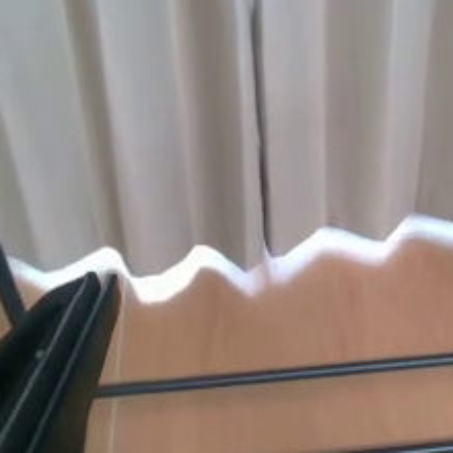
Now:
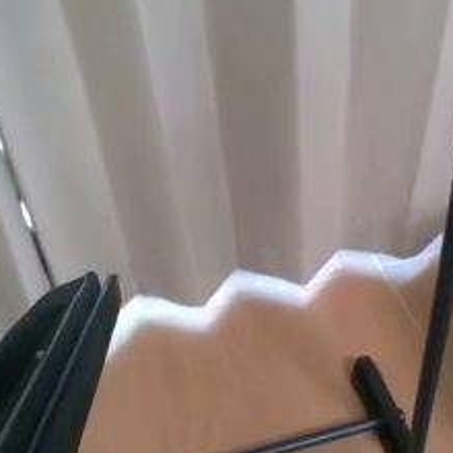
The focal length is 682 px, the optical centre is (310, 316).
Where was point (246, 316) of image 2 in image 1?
[418, 251]
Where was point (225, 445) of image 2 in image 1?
[394, 352]
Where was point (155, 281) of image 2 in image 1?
[345, 216]
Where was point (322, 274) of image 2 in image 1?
out of view
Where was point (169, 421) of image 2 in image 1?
[346, 325]
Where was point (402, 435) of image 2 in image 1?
out of view
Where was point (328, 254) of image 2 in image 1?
out of view
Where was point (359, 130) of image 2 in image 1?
out of view
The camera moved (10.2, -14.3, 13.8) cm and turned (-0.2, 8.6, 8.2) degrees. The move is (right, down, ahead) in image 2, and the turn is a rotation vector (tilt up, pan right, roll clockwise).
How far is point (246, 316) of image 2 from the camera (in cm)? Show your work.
Same point in image 1: (418, 251)
Lens distortion: small
With the camera's turn undone = (418, 251) rotated by (0.2, -8.6, -8.2) degrees = (305, 242)
Disparity in y = 242 - 316 = -74 px
Pixels from centre = 242 - 316 = -74 px
Depth = (focal length × move down - pixels from centre × move ahead) / disparity = (682 × (-14.3) - (-74) × 13.8) / (-74) = (-9752.6 - (-1021.2)) / (-74) = -8731.4 / (-74) = 118.0 cm
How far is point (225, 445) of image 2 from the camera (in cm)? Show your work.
Same point in image 1: (394, 352)
Lens distortion: small
With the camera's turn undone = (394, 352) rotated by (0.2, -8.6, -8.2) degrees = (296, 344)
Disparity in y = 344 - 445 = -101 px
Pixels from centre = 344 - 316 = 28 px
Depth = (focal length × move down - pixels from centre × move ahead) / disparity = (682 × (-14.3) - 28 × 13.8) / (-101) = (-9752.6 - 386.4) / (-101) = -10139 / (-101) = 100.4 cm
